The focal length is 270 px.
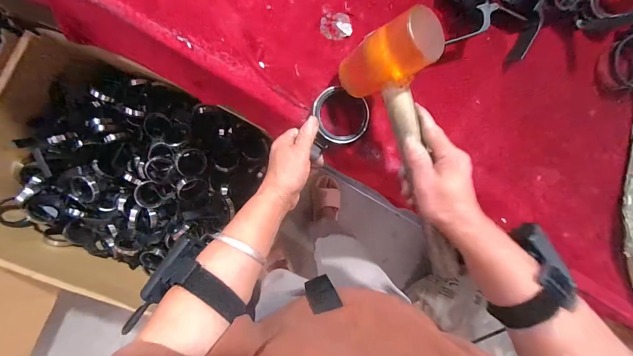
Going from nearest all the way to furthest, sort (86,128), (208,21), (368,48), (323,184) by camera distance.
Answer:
1. (368,48)
2. (208,21)
3. (86,128)
4. (323,184)

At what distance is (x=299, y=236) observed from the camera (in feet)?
3.389

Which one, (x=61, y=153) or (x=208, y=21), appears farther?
(x=61, y=153)

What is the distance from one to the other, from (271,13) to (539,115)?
44.0 centimetres

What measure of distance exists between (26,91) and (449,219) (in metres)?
0.912

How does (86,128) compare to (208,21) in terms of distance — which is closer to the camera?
(208,21)

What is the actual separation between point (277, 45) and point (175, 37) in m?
0.119

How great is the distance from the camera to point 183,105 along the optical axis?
72.0cm

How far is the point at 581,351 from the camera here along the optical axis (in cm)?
21.4

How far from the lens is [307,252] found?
1030 millimetres

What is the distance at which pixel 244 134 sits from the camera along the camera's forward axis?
0.753m

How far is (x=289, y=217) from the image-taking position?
1032 mm

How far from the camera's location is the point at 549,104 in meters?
0.428

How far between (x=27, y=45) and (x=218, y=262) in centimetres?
75.2

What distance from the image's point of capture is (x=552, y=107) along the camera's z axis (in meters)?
0.428

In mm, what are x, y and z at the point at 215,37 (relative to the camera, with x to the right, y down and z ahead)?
(-122, -170, 325)

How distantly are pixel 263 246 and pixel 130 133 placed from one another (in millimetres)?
674

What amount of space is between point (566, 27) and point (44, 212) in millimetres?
1176

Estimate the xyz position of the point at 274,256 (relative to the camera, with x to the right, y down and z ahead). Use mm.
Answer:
(-154, 289, 987)

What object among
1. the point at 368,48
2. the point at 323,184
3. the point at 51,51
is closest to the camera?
the point at 368,48

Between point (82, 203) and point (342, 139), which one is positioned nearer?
point (342, 139)

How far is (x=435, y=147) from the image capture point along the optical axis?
0.887ft

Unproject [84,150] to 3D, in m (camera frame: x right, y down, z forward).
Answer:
(-0.613, -0.072, 0.713)
